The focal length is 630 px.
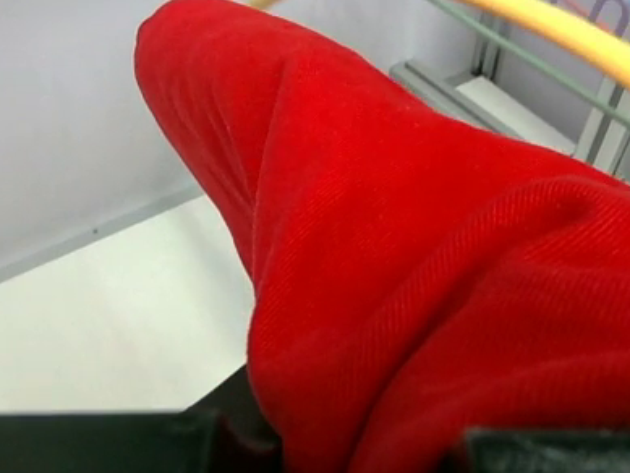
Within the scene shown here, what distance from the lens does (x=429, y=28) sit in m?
0.805

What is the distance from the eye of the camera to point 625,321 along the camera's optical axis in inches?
2.43

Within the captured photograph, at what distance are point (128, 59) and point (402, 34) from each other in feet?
1.165

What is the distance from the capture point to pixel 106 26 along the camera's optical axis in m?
0.559

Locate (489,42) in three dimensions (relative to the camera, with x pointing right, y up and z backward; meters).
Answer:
(0.241, 0.267, -0.855)

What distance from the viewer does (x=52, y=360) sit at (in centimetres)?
58.2

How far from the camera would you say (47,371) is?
575 millimetres

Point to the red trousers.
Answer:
(467,289)

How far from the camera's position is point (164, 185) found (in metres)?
0.717

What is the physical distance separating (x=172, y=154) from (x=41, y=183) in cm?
13.8

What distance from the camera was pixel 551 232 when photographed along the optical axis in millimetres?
83

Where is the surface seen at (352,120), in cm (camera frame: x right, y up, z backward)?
(0.8, 2.4, -12.8)

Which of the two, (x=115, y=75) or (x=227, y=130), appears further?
(x=115, y=75)

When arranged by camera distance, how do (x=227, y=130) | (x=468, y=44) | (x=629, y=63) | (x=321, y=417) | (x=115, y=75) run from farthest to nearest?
(x=468, y=44) → (x=115, y=75) → (x=227, y=130) → (x=629, y=63) → (x=321, y=417)

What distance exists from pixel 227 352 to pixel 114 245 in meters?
0.185

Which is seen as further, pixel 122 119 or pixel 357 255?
pixel 122 119

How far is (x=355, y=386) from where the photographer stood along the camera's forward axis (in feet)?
0.259

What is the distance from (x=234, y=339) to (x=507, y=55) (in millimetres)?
543
